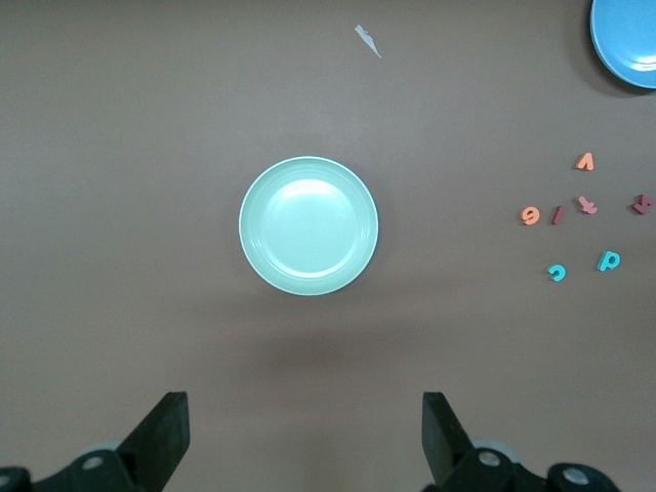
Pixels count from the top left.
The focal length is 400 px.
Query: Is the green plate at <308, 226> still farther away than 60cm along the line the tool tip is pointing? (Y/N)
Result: N
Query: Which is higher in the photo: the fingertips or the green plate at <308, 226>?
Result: the green plate at <308, 226>
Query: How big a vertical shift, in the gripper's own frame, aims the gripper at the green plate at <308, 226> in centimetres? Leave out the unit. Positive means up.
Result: +6.1
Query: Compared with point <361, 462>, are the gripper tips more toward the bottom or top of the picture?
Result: top
